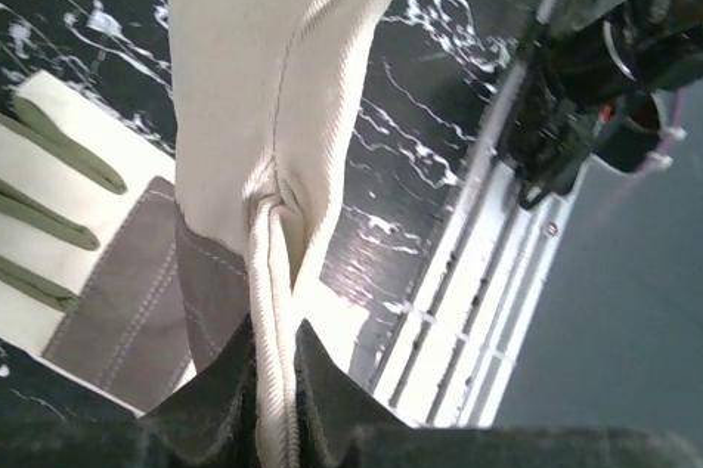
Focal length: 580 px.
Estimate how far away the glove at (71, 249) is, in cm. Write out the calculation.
Physical span ≈ 13.4 cm
Endpoints: (18, 346), (135, 136)
Span in the image = √((135 − 18)² + (346 − 136)²) = 240 px
Depth = focal length × physical span ÷ span in the image = 580 × 13.4 ÷ 240 = 32.4 cm
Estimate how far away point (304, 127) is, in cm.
12.5
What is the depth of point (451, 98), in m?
0.425
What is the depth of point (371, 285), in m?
0.383
